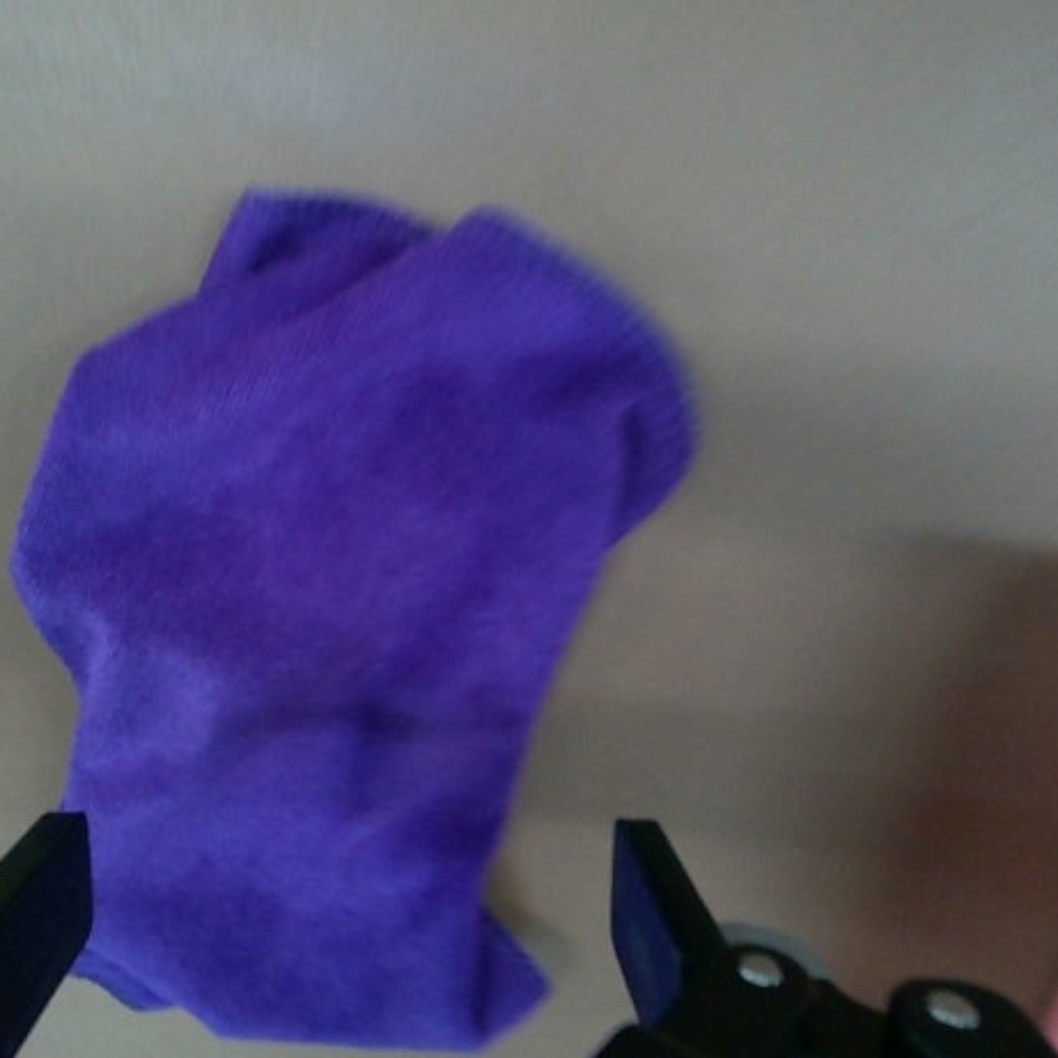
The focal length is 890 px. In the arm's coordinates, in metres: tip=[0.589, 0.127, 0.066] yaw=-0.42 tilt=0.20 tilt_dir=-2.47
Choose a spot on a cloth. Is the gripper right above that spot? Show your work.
Cloth: at (345, 625)
Going straight down, the gripper lands at: (390, 702)
Offset right in the picture ≈ -0.009 m
Offset up in the picture ≈ 0.021 m
Picture right, in the arm's axes = (cos(yaw), sin(yaw)) = (cos(-0.42), sin(-0.42)) = (0.913, -0.408)
Picture up, in the arm's axes = (-sin(yaw), cos(yaw)) = (0.408, 0.913)
Move = offset right · picture right + offset up · picture up = -0.009 · (0.913, -0.408) + 0.021 · (0.408, 0.913) = (0.000, 0.023) m
Goal = tip + move = (0.589, 0.127) + (0.000, 0.023) = (0.589, 0.150) m
Distance to move = √(0.000² + 0.023²) = 0.023 m
Lined up (within 0.02 m)? 0.023 ≥ 0.02, so no
